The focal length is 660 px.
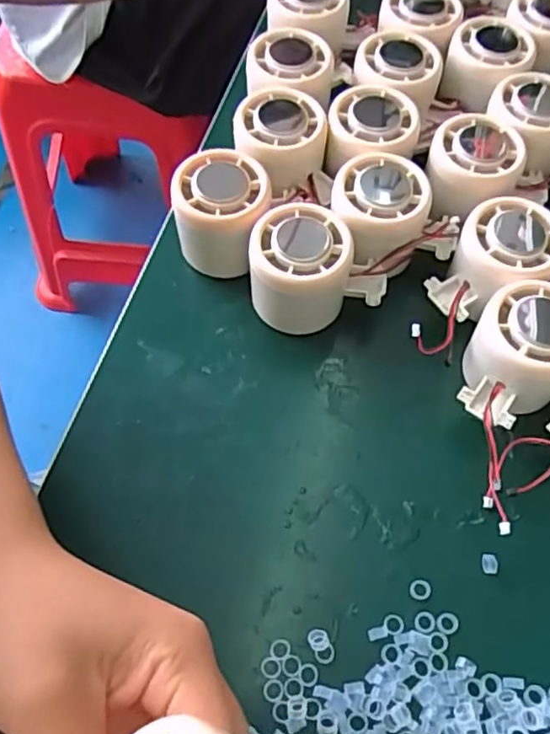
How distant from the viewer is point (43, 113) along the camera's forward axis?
0.908 m

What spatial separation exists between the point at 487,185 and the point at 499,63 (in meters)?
0.099

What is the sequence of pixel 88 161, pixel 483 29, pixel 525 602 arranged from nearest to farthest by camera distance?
pixel 525 602 < pixel 483 29 < pixel 88 161

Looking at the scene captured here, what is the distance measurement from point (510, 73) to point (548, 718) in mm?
363

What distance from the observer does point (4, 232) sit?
1.361m

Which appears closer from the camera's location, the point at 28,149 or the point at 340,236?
the point at 340,236

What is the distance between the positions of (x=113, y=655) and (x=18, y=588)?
39 mm

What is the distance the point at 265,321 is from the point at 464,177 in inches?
5.53

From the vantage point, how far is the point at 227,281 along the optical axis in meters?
0.403

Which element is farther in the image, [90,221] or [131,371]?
[90,221]

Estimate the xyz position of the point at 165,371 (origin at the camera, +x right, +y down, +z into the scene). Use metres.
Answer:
(-0.062, 0.002, 0.376)

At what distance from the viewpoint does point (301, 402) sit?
36.8cm

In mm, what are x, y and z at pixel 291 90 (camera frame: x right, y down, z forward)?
(10, -167, 400)

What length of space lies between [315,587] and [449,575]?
0.066 m

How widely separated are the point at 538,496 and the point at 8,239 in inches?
49.87

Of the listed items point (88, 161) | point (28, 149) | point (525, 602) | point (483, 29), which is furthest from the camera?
point (88, 161)

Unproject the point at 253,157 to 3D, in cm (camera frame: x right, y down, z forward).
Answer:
(-1.3, -12.1, 38.3)

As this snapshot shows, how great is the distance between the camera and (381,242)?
0.370 m

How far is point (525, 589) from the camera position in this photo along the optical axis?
1.048 feet

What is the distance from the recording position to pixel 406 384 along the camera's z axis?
37.7cm

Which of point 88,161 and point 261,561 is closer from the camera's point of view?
point 261,561

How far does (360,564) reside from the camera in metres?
0.326

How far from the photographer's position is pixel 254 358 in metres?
0.382
